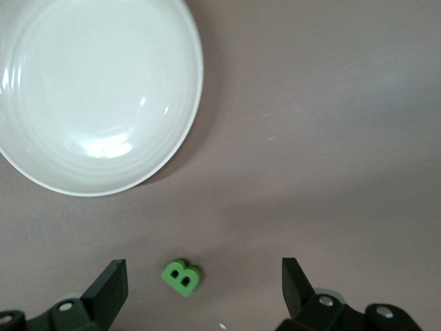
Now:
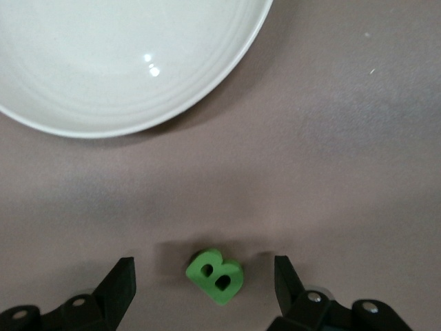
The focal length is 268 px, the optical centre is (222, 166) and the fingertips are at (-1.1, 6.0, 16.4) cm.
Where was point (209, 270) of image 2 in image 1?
[176, 274]
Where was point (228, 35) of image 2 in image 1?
[176, 123]
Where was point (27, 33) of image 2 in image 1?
[46, 124]
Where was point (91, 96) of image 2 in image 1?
[91, 164]
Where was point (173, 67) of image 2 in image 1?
[143, 142]
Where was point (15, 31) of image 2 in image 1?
[37, 122]
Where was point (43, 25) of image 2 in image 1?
[56, 118]
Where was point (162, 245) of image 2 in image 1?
[145, 259]
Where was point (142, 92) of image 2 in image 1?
[124, 160]
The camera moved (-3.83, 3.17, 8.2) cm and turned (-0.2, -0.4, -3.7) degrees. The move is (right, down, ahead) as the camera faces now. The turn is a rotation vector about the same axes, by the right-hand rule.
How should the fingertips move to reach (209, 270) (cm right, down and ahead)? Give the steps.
In image 1: (176, 274)
Lens distortion: small
Without the rotation = (176, 274) rotated by (0.2, 0.4, 3.7) degrees = (171, 270)
Shift in x = 171 - 209 = -38 px
Pixels from centre = 171 - 222 = -51 px
Depth = (focal length × move right - pixels from centre × move ahead) / shift = (268 × (-3.83) - (-51) × 8.2) / (-38) = (-1026.44 - (-418.2)) / (-38) = -608.24 / (-38) = 16.0 cm
Right of the camera = (x - centre x) × depth / focal length = (209 - 222) × 16.0 / 268 = -0.8 cm
Down from the camera = (y - centre y) × depth / focal length = (270 - 166) × 16.0 / 268 = 6.2 cm
Offset = (right, down, depth) - fingertips = (-0.8, 6.2, 16.0) - (-1.1, 6.0, 16.4) = (0.3, 0.2, -0.4) cm
If I closed now, would that point be between the fingertips? yes
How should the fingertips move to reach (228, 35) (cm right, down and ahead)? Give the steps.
In image 1: (176, 123)
Lens distortion: small
Without the rotation = (176, 123) rotated by (0.2, 0.4, 3.7) degrees = (181, 119)
Shift in y = 119 - 35 = 84 px
Pixels from centre = 119 - 166 = -47 px
Depth = (focal length × move down - pixels from centre × move ahead) / shift = (268 × 3.17 - (-47) × 8.2) / 84 = (849.56 - (-385.4)) / 84 = 1234.96 / 84 = 14.7 cm
Right of the camera = (x - centre x) × depth / focal length = (228 - 222) × 14.7 / 268 = 0.3 cm
Down from the camera = (y - centre y) × depth / focal length = (35 - 166) × 14.7 / 268 = -7.2 cm
Offset = (right, down, depth) - fingertips = (0.3, -7.2, 14.7) - (-1.1, 6.0, 16.4) = (1.4, -13.2, -1.7) cm
If I closed now, would that point be between the fingertips? no
